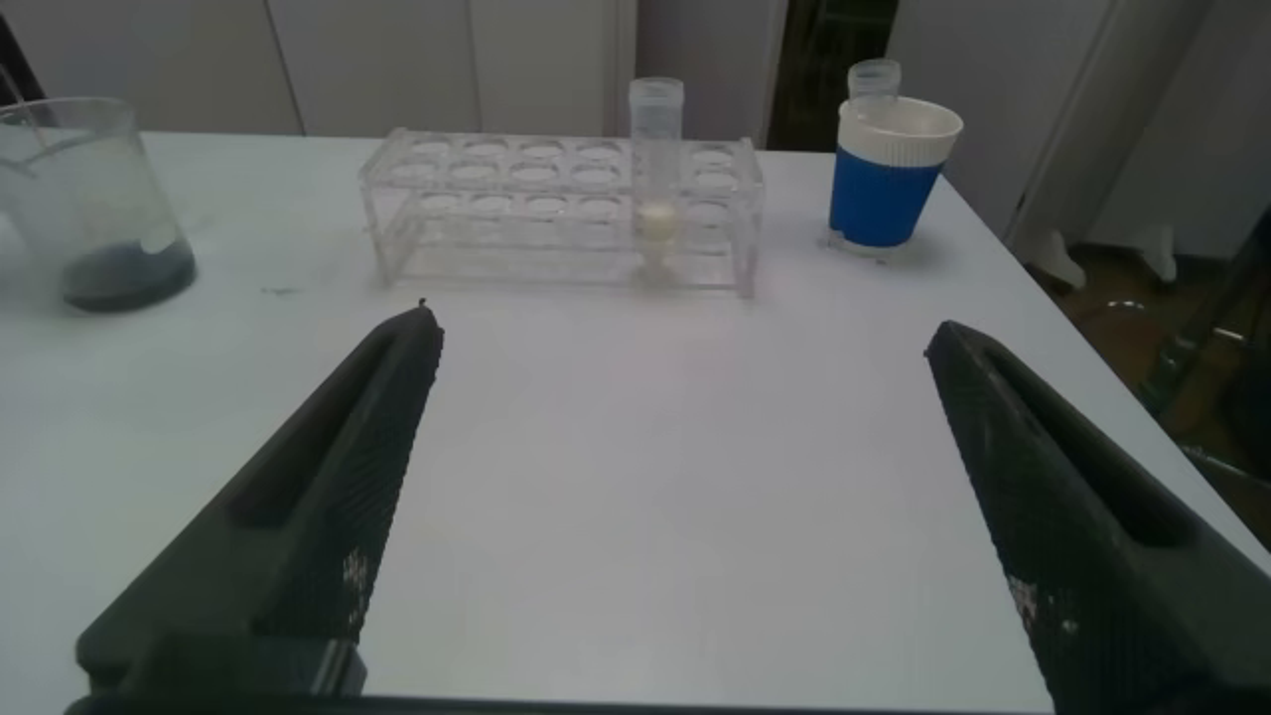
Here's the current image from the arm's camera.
The width across the blue paper cup works out to 6.1 cm.
The distance from the camera to the blue paper cup is 39.7 cm.
The estimated length of the blue paper cup is 10.1 cm.
